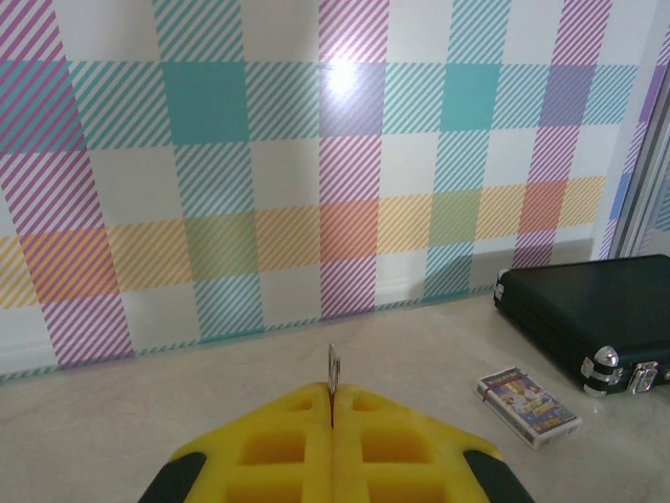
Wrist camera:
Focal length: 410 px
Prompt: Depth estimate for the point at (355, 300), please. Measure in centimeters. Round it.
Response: Approximately 63 centimeters

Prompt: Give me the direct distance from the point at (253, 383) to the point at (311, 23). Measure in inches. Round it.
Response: Approximately 16 inches

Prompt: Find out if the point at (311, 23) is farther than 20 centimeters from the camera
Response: Yes

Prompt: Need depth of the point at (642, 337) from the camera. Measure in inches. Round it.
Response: Approximately 18 inches

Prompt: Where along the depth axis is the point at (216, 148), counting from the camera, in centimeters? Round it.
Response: Approximately 48 centimeters

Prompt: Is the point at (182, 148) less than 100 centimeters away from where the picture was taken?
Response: Yes

